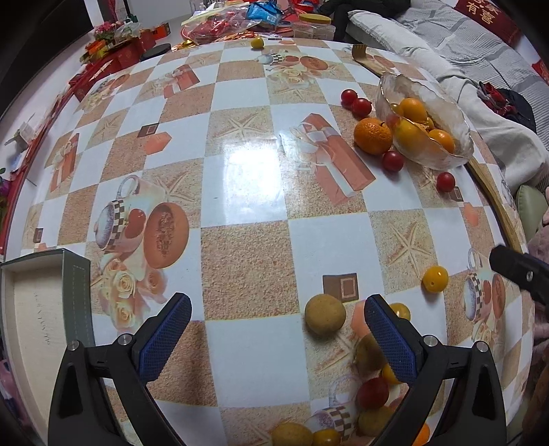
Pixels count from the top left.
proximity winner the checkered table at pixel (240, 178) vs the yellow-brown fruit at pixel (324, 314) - the yellow-brown fruit
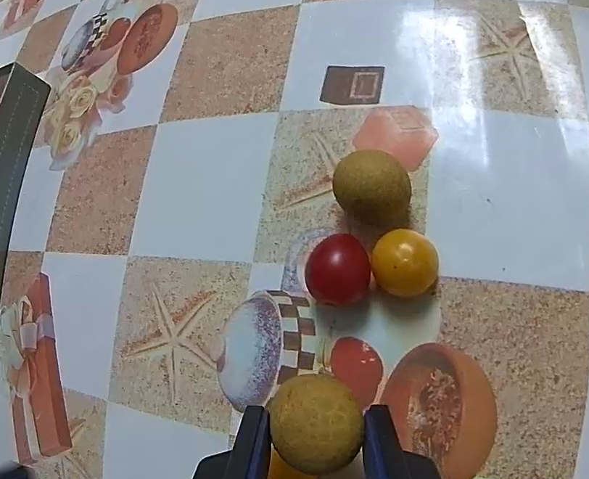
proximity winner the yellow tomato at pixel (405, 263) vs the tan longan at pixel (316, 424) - the tan longan
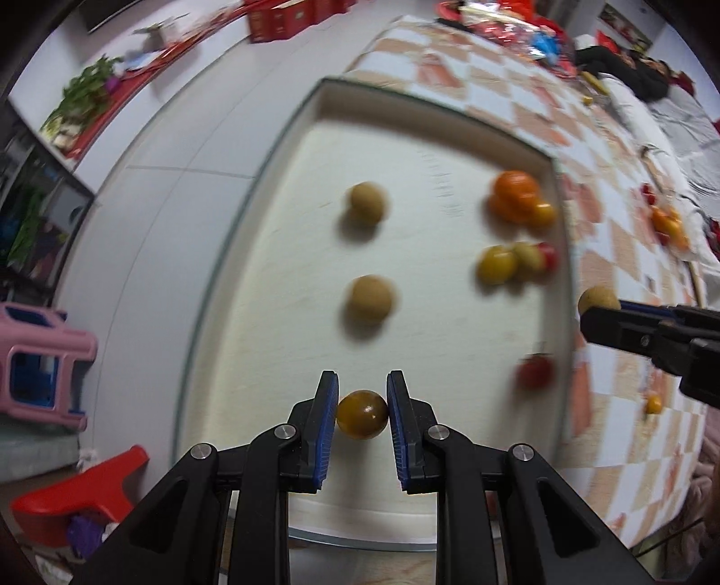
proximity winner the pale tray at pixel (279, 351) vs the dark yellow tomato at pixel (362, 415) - the dark yellow tomato
